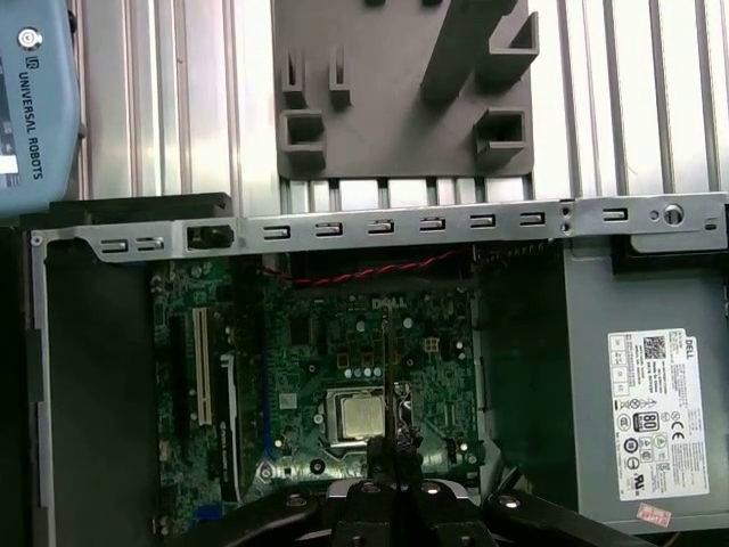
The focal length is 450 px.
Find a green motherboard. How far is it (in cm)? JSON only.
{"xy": [312, 390], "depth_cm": 34.5}
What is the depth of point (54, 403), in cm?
21.6
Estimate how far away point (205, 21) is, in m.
0.364
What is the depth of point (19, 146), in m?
0.325
